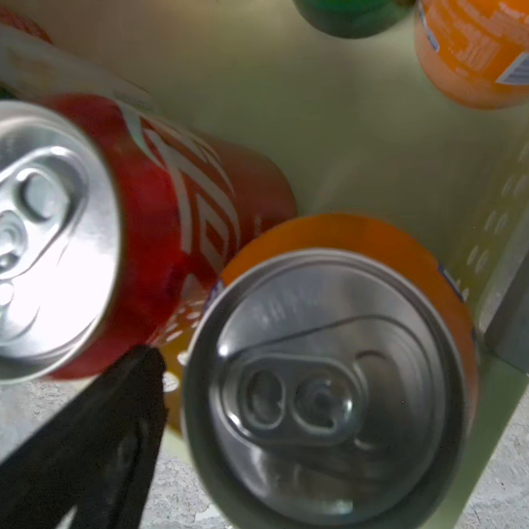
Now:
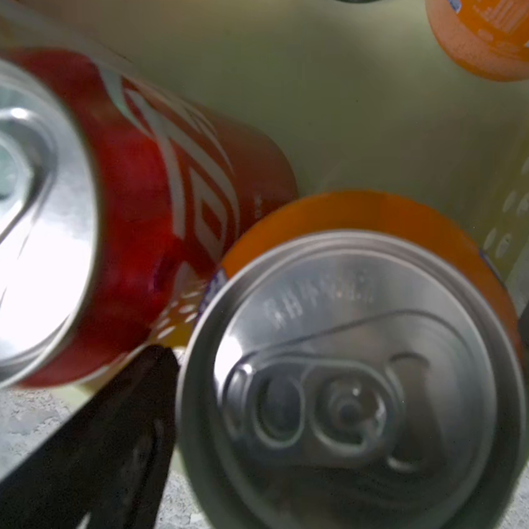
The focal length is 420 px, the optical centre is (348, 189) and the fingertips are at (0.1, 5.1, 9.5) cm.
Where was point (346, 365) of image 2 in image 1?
[320, 361]
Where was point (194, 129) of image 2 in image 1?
[200, 159]
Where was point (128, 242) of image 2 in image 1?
[144, 256]
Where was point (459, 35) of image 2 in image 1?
[440, 70]
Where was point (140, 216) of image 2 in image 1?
[154, 234]
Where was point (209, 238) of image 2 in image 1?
[212, 252]
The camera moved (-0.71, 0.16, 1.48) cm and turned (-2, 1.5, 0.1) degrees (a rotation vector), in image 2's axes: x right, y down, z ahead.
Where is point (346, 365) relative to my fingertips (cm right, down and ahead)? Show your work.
Match in image 1: (320, 361)
Lens distortion: small
Without the rotation = (320, 361) rotated by (2, -1.5, -0.1) degrees = (310, 345)
Disparity in x = 310 − 346 = -36 px
Pixels from centre = 310 − 348 = -38 px
Depth = (focal length × move right − pixels from centre × move ahead) ÷ disparity = (420 × (-0.71) − (-38) × 1.48) ÷ (-36) = (-298.2 − (-56.24)) ÷ (-36) = -241.96 ÷ (-36) = 6.7 cm
Right of the camera ≈ 0.0 cm
Down from the camera ≈ 2.6 cm
From the fingertips = (right, down, depth) − fingertips = (0.0, 2.6, 6.7) − (0.1, 5.1, 9.5) = (-0.1, -2.5, -2.8) cm
Between the fingers? no
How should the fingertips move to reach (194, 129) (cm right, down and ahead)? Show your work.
Match in image 1: (200, 159)
Lens distortion: small, but non-square pixels can throw off triangulation
Estimated depth ≈ 10.7 cm
Right of the camera = (x − centre x) × depth ÷ focal length = (194 − 348) × 10.7 ÷ 420 = -3.9 cm
Down from the camera = (y − centre y) × depth ÷ focal length = (129 − 189) × 10.7 ÷ 420 = -1.5 cm
From the fingertips = (right, down, depth) − fingertips = (-3.9, -1.5, 10.7) − (0.1, 5.1, 9.5) = (-4.0, -6.6, 1.2) cm
Between the fingers? no
